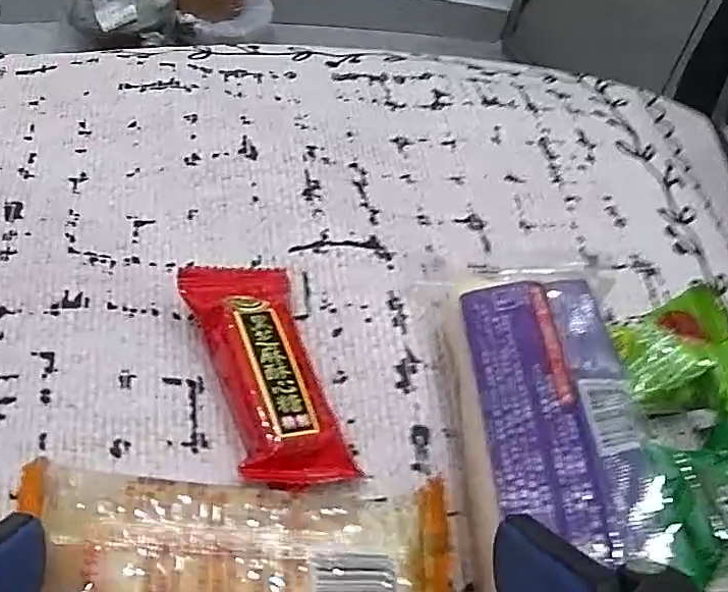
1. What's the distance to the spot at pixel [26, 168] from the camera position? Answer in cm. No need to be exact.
Around 24 cm.
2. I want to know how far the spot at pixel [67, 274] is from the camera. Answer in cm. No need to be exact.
Around 21 cm.
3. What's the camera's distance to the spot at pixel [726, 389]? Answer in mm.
Around 204 mm.
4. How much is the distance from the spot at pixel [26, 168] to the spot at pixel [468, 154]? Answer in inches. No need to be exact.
Around 6 in.
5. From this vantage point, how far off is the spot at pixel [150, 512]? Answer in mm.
Around 151 mm.
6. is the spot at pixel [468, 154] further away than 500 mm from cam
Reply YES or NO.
NO.
